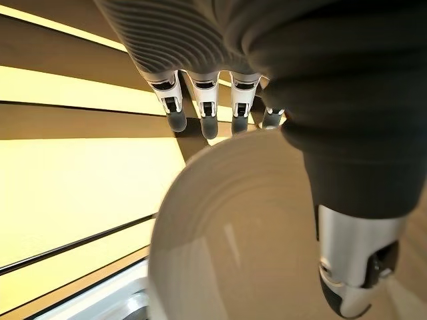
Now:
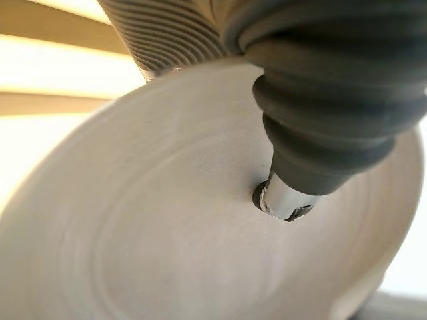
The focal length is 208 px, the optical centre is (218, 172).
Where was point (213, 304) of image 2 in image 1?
out of view
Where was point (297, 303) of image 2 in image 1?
out of view
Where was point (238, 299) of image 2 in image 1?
out of view
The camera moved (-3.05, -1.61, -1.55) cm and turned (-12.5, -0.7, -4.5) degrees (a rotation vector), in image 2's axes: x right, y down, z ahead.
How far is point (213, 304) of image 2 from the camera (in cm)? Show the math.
Match in image 1: out of view, so can't triangulate
Estimated depth ≈ 14.4 cm
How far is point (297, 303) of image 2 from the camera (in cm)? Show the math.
Match in image 1: out of view, so can't triangulate
Estimated depth ≈ 16.9 cm
